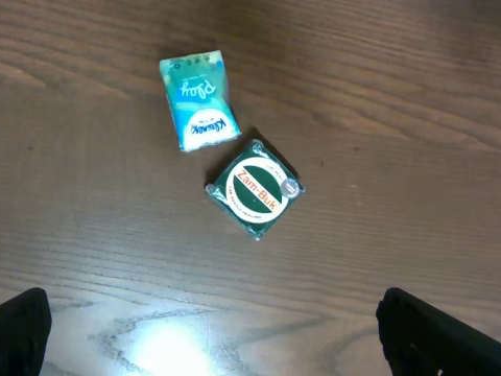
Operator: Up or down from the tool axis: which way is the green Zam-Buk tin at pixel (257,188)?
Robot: down
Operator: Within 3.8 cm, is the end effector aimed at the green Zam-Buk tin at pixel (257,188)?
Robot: no
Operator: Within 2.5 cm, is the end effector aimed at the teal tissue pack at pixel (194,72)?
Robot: no
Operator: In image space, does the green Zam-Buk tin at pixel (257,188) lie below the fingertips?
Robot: no
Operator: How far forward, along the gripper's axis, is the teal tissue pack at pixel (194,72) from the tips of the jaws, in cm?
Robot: 21.7 cm
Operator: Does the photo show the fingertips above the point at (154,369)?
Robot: yes
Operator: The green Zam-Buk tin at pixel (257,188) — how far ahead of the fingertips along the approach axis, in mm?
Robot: 190 mm
